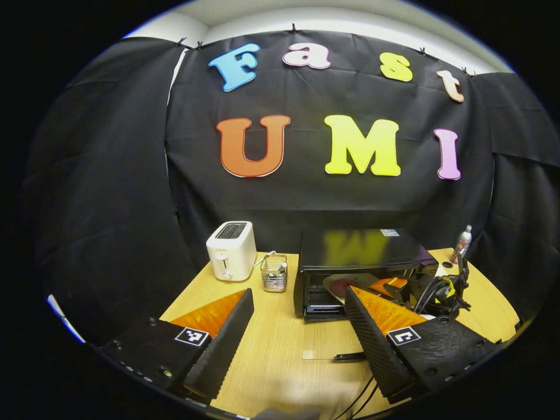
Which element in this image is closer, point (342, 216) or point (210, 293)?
point (210, 293)

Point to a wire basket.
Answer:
[274,274]

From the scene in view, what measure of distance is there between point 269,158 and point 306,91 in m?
0.361

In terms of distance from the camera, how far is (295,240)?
2.516 feet

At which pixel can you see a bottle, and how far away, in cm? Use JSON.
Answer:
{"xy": [461, 243], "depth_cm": 42.6}

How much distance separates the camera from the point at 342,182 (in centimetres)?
69.7

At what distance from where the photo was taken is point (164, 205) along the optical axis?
0.678m

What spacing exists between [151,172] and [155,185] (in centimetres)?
6.1

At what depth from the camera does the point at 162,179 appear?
0.655m

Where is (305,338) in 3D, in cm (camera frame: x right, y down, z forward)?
(4.7, 32.4, 32.0)

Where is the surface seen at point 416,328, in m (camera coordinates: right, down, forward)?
(0.068, 0.070, 0.056)

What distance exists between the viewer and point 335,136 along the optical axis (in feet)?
2.157

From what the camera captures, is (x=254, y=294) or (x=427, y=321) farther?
(x=254, y=294)

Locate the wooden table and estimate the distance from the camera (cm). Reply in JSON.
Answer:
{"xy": [281, 350], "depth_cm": 28.9}

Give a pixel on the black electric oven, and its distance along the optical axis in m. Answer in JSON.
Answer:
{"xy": [363, 257], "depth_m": 0.342}

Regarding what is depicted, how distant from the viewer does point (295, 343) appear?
0.307 metres

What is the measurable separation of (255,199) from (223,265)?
337 mm

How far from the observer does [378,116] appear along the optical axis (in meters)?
0.608

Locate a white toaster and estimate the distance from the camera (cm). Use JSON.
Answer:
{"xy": [230, 249], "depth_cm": 48.6}

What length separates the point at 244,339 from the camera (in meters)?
0.318

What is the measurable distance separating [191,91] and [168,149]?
0.319 metres

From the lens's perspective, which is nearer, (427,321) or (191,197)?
(427,321)
